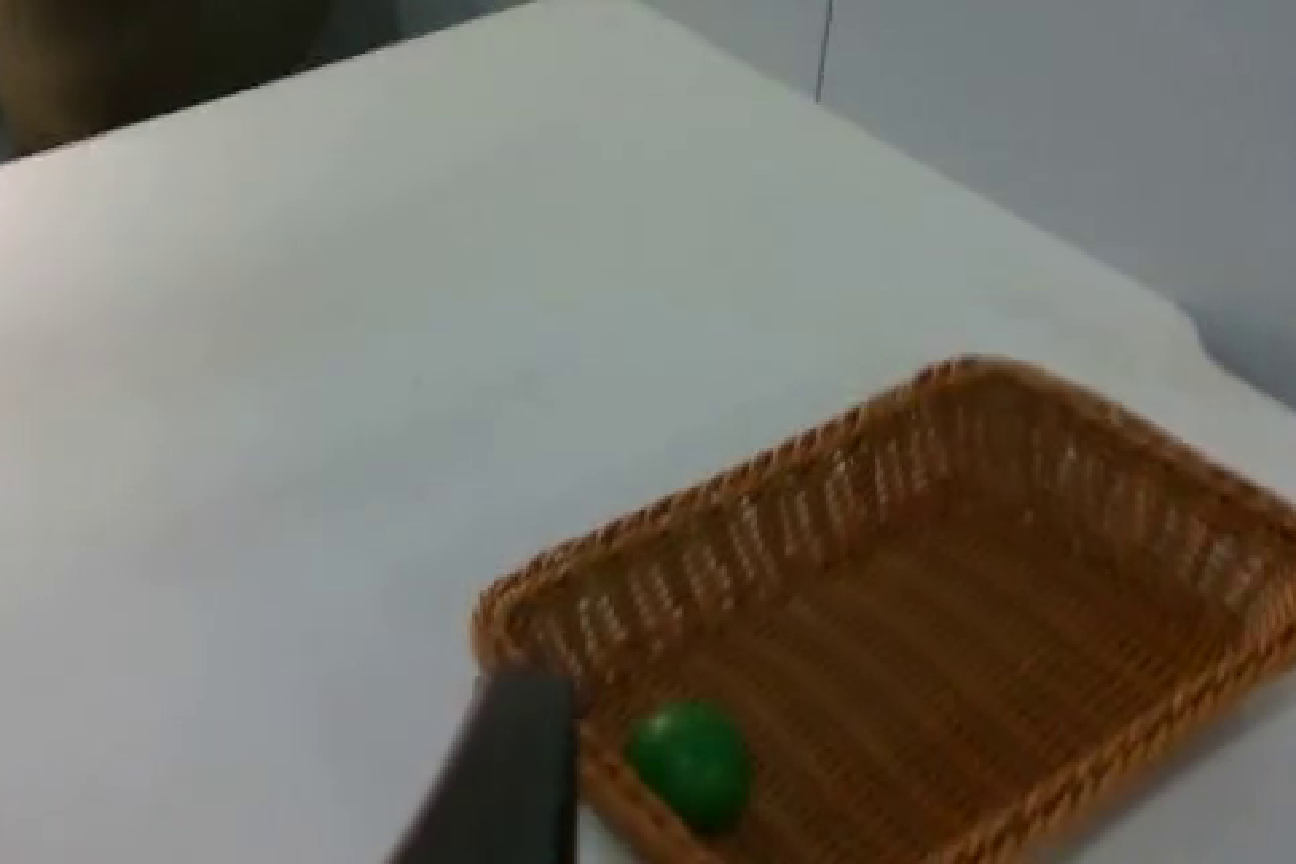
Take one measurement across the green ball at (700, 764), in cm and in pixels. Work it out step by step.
Actual span ≈ 4.2 cm
Edge pixels: (651, 714), (742, 806)
Span in pixels = √((742 − 651)² + (806 − 714)²) = 129 px
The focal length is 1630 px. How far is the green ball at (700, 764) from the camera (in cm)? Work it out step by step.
Depth = focal length × actual span ÷ span in pixels = 1630 × 4.2 ÷ 129 = 53.1 cm
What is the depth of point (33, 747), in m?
0.612
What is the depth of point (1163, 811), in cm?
59.4
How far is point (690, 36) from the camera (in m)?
1.089
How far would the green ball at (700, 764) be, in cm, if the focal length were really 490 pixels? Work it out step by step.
Depth = focal length × actual span ÷ span in pixels = 490 × 4.2 ÷ 129 = 16.0 cm
